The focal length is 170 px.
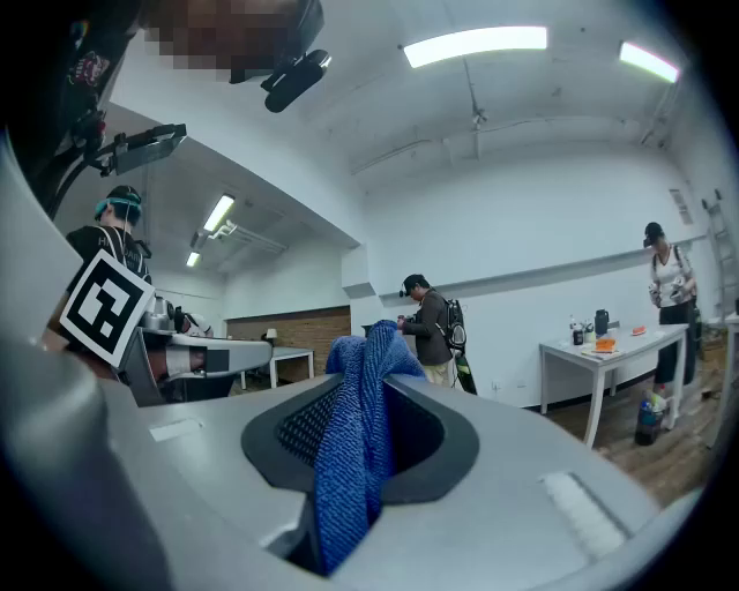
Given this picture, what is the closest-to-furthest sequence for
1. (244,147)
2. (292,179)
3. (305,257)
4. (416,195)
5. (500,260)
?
1. (244,147)
2. (292,179)
3. (500,260)
4. (416,195)
5. (305,257)

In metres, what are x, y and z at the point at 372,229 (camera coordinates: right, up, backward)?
(0.056, 0.832, -2.235)

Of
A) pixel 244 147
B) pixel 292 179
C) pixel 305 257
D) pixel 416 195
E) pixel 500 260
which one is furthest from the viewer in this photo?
pixel 305 257

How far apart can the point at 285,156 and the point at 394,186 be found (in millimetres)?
1486

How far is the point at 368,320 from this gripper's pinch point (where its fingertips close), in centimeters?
198.8

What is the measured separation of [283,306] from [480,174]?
3607 millimetres

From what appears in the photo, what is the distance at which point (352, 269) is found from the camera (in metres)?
2.095

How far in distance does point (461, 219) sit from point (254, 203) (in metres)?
2.772

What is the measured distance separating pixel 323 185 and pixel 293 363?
2.788m

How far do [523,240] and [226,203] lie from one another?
11.793ft

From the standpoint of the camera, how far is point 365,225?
2260mm

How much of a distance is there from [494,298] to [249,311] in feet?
15.218

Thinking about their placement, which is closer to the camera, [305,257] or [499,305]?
[499,305]

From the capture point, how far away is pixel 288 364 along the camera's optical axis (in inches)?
114.31

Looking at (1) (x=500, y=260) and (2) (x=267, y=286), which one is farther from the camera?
(2) (x=267, y=286)

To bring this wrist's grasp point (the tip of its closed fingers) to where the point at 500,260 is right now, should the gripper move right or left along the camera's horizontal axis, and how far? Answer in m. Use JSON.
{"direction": "right", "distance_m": 1.304}

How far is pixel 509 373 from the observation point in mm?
1361

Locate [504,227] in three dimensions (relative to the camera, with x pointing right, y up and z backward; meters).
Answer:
(1.388, 0.654, -1.463)

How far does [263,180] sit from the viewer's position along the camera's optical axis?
1.013 meters

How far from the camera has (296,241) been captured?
3.094m

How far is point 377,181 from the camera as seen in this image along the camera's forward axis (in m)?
2.193

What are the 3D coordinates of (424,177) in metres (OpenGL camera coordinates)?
(0.726, 1.484, -1.964)

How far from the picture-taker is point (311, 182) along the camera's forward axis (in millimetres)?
1413

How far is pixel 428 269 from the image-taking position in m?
1.813

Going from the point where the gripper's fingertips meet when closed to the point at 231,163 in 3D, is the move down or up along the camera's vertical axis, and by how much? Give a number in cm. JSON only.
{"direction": "up", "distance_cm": 89.2}

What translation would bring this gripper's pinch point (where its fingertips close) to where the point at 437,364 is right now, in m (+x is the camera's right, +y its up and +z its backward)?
(0.544, -0.511, -1.146)

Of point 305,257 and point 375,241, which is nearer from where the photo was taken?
point 375,241
